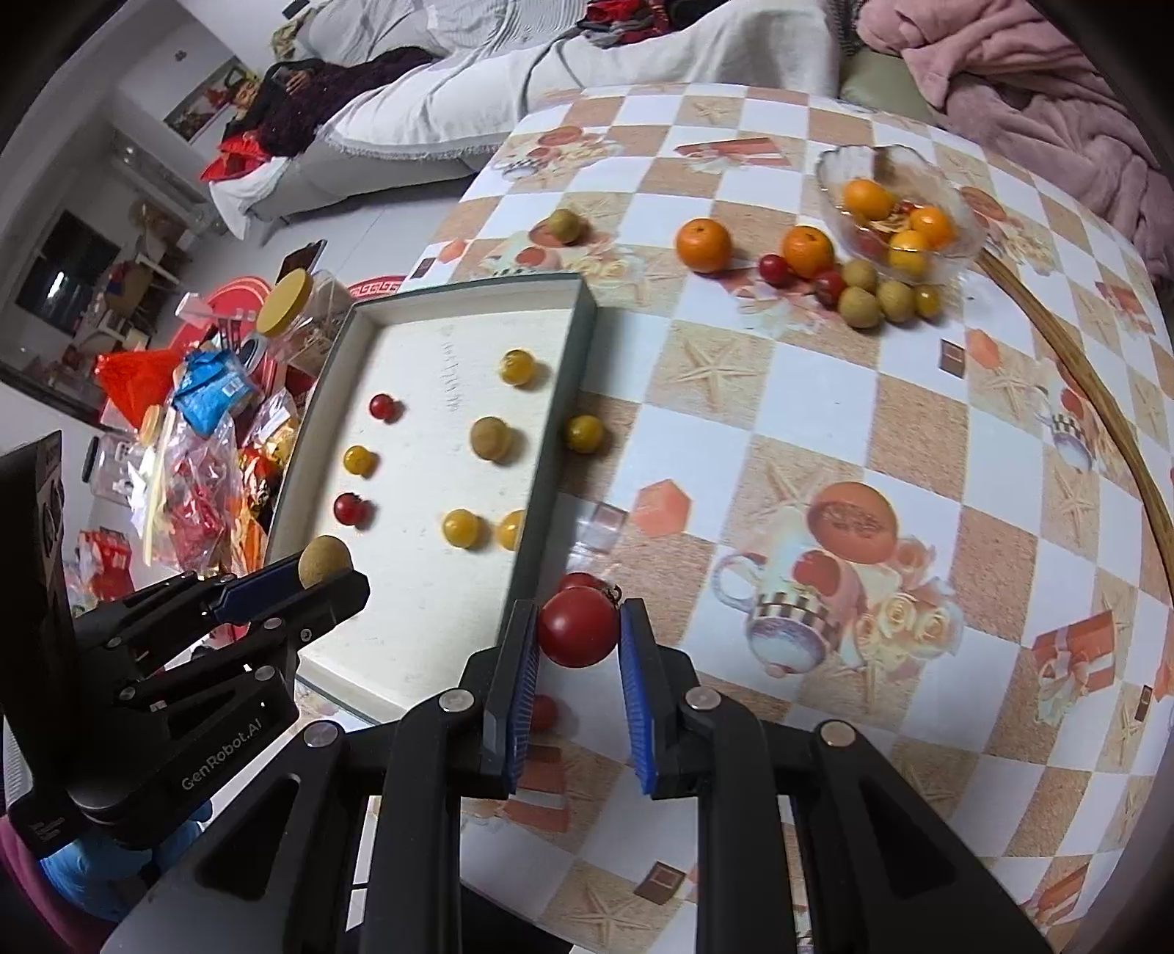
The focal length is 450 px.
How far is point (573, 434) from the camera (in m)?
0.244
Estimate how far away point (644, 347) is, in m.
0.266
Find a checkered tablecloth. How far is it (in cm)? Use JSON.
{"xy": [918, 441], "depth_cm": 19.8}
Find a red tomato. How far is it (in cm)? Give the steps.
Position in the image: (578, 626)
Endpoints: (578, 585), (578, 668)
Apparent span = 668 − 585 = 83 px
Real span ≈ 2.2 cm
Distance = focal length × real span / apparent span = 450 × 2.2 / 83 = 11.9 cm
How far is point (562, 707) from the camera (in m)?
0.225
